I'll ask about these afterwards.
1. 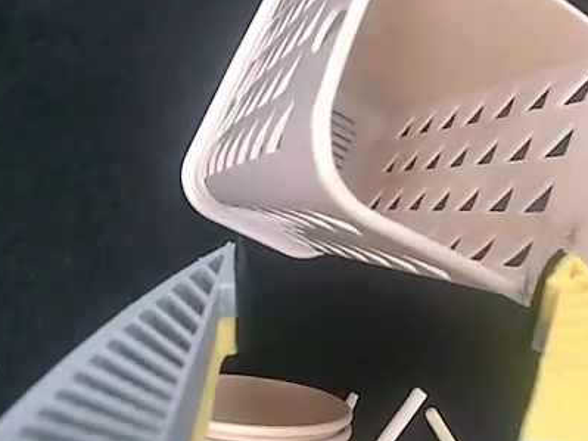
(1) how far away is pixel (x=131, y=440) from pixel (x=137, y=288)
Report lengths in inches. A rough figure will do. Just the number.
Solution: 7
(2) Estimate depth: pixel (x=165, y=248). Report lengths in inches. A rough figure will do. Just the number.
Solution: 10
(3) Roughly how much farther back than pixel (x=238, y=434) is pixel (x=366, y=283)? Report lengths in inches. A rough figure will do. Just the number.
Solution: 3
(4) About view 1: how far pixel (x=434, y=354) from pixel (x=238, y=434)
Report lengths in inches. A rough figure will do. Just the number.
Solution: 5
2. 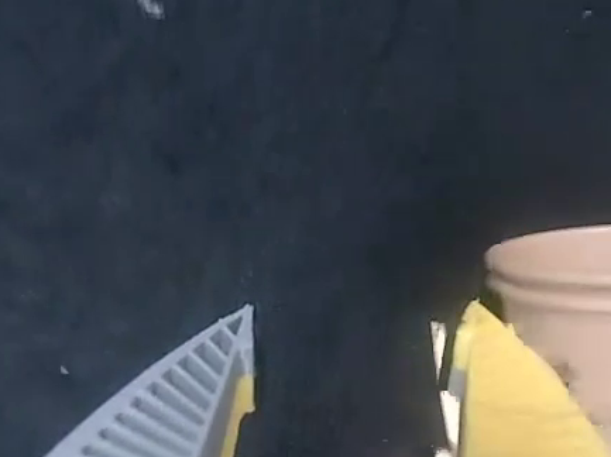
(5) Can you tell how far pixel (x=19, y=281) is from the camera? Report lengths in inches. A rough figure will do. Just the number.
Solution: 8
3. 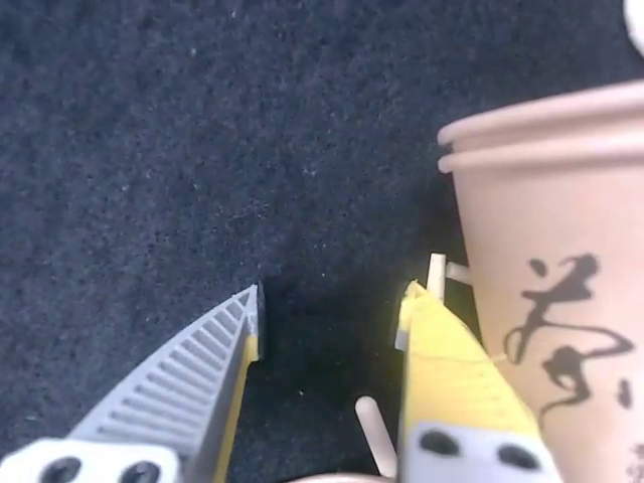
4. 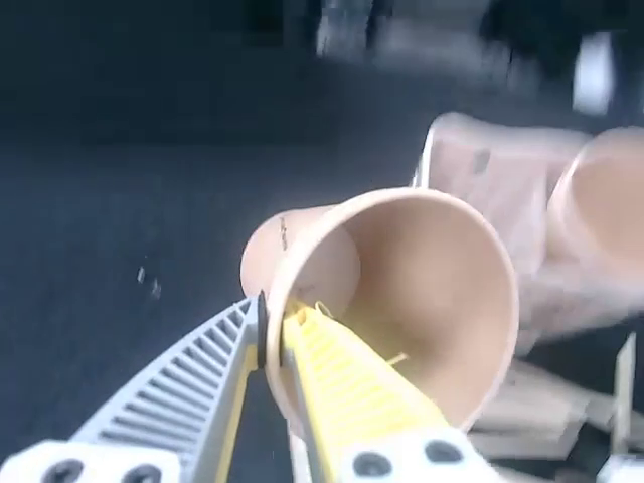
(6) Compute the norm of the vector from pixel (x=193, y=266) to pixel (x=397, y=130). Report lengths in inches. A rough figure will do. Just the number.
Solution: 9
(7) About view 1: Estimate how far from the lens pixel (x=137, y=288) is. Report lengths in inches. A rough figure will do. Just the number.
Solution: 10
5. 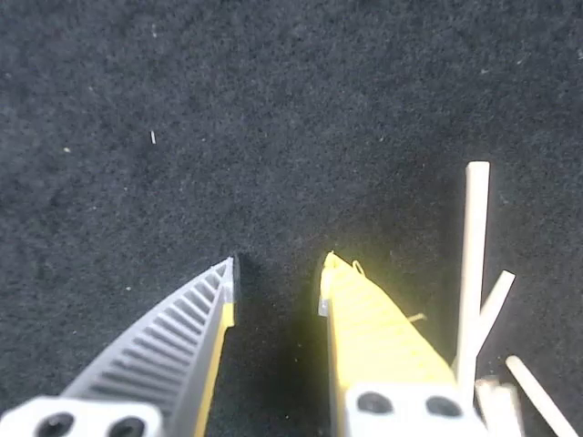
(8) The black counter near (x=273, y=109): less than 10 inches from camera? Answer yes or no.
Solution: Yes.
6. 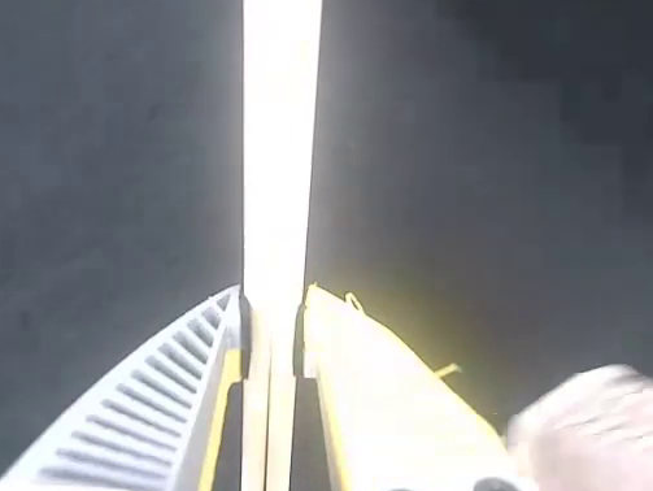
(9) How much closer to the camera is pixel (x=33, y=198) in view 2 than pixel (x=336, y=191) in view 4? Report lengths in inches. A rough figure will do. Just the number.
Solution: 9
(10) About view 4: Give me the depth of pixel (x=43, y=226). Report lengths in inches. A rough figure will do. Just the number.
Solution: 16
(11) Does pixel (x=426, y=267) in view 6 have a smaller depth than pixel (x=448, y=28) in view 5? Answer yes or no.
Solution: No.
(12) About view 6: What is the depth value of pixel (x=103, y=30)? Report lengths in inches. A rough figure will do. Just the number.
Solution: 11
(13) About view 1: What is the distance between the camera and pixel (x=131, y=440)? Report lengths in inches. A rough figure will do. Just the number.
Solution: 3
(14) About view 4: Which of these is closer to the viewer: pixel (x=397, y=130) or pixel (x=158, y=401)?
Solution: pixel (x=158, y=401)
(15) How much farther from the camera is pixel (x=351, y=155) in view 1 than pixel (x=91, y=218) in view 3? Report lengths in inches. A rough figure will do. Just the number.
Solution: 6
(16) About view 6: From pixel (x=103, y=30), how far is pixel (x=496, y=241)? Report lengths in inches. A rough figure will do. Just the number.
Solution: 9
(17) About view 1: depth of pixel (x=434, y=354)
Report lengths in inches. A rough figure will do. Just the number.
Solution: 12
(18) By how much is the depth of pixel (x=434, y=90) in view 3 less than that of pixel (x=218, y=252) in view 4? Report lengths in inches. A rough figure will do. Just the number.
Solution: 11
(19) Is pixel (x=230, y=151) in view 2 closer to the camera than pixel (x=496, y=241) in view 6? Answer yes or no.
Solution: Yes.
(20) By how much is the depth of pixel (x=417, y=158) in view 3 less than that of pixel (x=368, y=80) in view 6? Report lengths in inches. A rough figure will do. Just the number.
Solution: 7
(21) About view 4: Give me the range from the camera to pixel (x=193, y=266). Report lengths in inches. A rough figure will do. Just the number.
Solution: 16
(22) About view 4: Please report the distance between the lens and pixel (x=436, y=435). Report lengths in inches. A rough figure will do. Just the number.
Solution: 3
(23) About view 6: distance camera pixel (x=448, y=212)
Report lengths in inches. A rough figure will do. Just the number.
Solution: 12
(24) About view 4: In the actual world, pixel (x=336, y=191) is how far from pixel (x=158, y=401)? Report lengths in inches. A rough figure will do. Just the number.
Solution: 14
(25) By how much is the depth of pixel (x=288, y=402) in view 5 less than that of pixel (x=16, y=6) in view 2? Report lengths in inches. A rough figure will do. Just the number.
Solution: 2
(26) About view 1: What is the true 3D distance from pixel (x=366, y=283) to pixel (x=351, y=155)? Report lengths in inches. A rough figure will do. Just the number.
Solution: 2
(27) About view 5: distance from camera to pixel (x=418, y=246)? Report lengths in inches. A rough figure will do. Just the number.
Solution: 5
